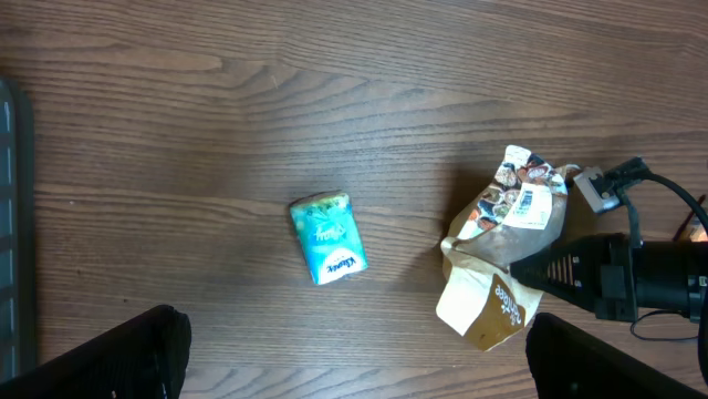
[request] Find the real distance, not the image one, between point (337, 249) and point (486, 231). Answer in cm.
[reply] Approx. 13.8 cm
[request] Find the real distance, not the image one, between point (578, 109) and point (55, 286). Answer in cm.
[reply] Approx. 52.6 cm
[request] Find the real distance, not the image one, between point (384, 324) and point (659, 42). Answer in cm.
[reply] Approx. 42.3 cm
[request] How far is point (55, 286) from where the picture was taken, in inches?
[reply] Approx. 12.0 in
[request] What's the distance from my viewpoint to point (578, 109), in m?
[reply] Approx. 0.377 m
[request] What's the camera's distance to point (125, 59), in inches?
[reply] Approx. 11.7 in
